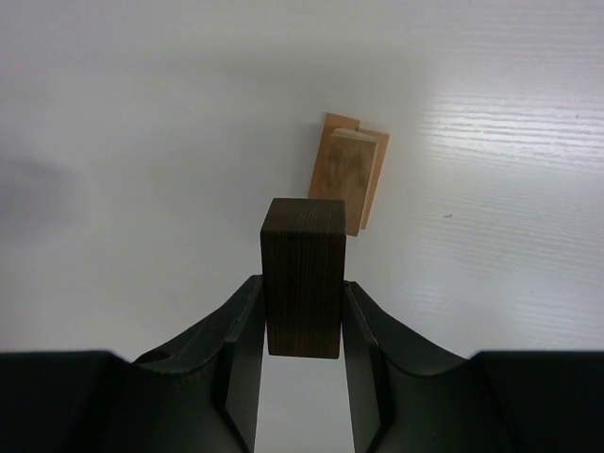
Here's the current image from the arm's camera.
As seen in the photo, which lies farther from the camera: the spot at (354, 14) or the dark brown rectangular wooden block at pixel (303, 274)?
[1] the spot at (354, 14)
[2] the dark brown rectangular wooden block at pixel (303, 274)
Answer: 1
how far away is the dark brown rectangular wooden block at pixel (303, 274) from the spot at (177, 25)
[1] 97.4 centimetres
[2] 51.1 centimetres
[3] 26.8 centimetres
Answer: 3
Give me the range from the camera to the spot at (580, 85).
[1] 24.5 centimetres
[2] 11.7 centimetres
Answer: 1
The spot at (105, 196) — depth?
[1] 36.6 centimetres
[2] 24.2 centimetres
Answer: 1
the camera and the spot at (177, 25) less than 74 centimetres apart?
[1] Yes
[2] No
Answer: 1
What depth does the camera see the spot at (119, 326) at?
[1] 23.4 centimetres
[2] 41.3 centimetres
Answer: 2
